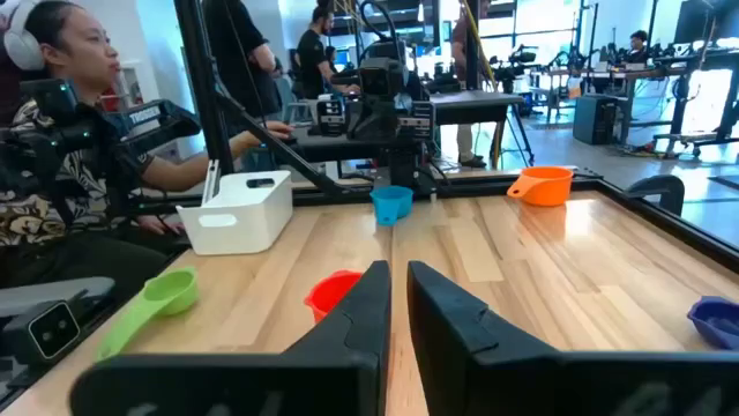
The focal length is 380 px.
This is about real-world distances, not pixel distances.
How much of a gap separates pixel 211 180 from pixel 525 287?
1.786 feet

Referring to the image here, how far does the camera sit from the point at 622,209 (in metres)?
0.605

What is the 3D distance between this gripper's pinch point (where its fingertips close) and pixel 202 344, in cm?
34.9

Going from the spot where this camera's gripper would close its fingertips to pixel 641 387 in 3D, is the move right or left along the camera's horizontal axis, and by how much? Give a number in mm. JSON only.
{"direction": "right", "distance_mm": 17}

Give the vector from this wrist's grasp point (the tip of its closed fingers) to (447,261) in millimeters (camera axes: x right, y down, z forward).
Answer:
(97, 50, 392)

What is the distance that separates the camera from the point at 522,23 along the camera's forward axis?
4243 mm

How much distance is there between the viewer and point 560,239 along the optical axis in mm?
530

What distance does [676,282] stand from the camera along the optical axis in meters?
0.414

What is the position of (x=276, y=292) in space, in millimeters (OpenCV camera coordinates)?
(-110, 102, 466)

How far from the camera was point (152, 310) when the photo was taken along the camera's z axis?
410mm

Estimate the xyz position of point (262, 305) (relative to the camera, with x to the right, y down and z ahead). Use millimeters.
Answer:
(-120, 112, 441)

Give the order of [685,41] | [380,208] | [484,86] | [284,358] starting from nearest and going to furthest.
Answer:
[284,358]
[380,208]
[484,86]
[685,41]

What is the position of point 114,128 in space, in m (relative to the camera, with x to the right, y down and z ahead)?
(-0.480, -0.154, 0.720)

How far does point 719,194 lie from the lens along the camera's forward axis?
9.549 ft

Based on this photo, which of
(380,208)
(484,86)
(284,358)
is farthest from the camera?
(484,86)

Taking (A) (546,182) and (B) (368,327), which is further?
(A) (546,182)

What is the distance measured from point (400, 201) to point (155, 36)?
3.810 m

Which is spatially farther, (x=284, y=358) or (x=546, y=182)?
(x=546, y=182)

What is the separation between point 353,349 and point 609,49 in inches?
207.92

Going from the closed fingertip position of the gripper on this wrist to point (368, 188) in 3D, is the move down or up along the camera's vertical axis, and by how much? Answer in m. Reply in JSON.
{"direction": "up", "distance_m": 0.060}

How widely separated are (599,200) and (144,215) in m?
0.895

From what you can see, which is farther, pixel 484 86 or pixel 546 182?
pixel 484 86

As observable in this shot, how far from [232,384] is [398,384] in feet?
1.024

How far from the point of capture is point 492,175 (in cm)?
80.8

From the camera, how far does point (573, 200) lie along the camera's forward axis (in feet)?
2.164

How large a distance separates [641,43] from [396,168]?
4.711m

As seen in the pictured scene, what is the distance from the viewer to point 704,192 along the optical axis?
2.959 meters
